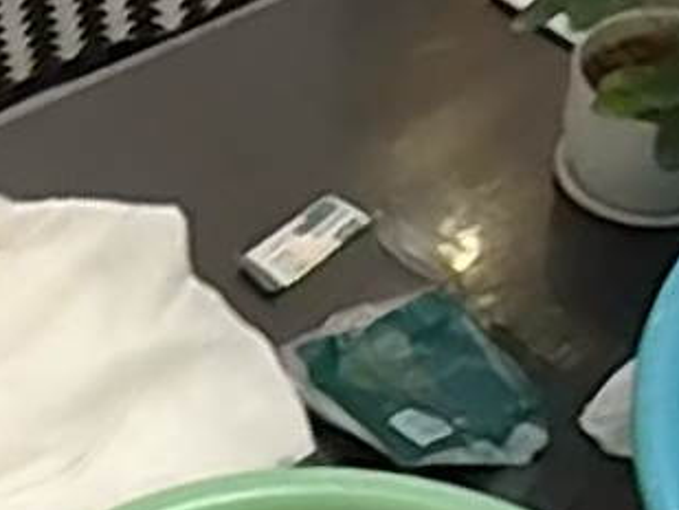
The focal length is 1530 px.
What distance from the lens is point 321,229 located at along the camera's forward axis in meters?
0.93

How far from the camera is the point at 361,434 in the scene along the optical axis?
0.80 metres

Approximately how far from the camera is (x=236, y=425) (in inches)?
31.61

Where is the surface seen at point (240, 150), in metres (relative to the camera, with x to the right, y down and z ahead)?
(-0.084, -0.089, 1.308)

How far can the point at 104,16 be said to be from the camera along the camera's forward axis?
1.62 meters

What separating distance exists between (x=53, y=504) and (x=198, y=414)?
0.382 ft

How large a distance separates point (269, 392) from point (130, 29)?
2.981 feet

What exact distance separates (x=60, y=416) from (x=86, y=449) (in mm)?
21

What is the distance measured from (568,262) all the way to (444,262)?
0.08 meters

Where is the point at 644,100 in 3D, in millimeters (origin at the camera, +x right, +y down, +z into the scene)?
(161, -82, 852)

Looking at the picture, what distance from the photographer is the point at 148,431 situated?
751 millimetres

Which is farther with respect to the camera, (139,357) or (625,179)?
(625,179)

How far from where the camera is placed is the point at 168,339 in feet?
2.63

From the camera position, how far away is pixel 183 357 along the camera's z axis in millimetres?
803

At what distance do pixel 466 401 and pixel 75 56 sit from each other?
905mm

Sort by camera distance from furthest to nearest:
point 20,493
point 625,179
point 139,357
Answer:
1. point 625,179
2. point 139,357
3. point 20,493

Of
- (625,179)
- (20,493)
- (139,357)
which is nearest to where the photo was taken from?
(20,493)

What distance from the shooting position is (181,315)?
82.1 cm

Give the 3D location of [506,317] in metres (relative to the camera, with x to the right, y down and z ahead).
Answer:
(0.095, 0.036, 0.900)

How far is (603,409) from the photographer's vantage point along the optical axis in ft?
2.79

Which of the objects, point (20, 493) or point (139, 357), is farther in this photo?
point (139, 357)

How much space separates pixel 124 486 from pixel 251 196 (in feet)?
2.05
